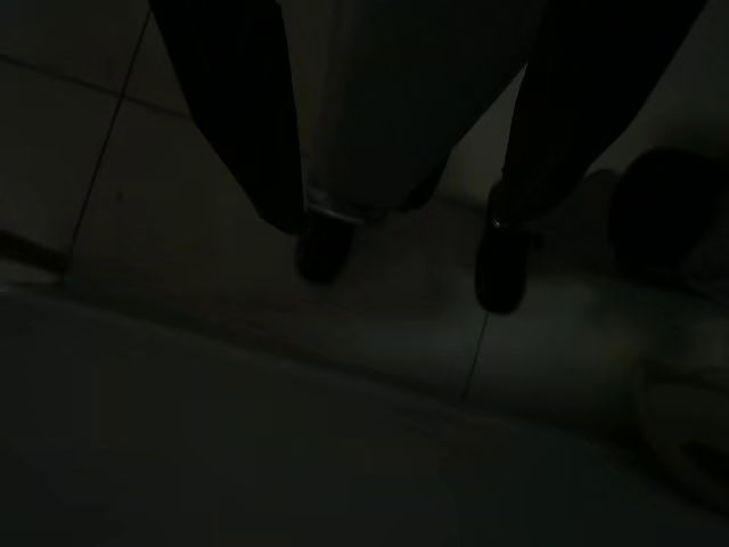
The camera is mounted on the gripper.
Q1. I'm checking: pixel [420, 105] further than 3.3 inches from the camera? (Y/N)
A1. Y

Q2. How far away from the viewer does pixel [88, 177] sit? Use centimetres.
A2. It's about 57.7 centimetres away.

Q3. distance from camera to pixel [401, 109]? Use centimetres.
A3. 16.8 centimetres, roughly.

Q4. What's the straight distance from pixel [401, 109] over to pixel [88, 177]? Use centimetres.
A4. Around 55.6 centimetres.

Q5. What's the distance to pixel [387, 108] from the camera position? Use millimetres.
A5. The depth is 170 millimetres.

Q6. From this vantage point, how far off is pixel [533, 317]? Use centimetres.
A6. Somewhere near 62.1 centimetres.

